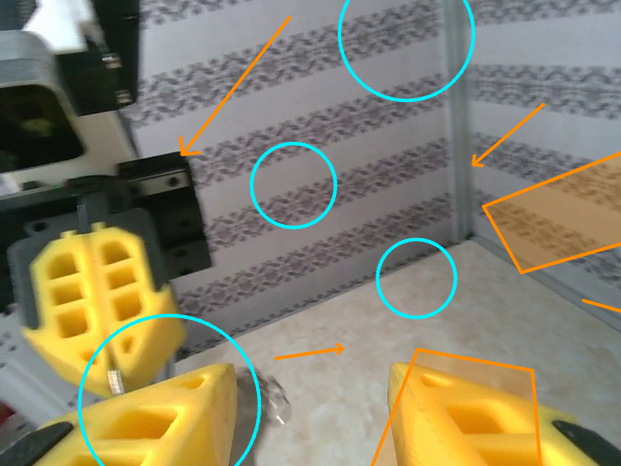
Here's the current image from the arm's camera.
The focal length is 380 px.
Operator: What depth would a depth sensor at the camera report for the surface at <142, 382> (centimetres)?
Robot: It's about 14.1 centimetres away.
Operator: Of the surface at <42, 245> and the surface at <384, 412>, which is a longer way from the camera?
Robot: the surface at <384, 412>
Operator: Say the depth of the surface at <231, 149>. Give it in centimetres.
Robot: I'd estimate 69.9 centimetres.
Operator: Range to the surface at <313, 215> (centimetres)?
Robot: It's about 81.0 centimetres away.
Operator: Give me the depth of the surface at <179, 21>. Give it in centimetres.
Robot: Roughly 59.2 centimetres.
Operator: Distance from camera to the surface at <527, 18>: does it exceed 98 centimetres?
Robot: no
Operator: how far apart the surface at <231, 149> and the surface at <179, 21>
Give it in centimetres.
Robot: Around 21.4 centimetres, point to point.
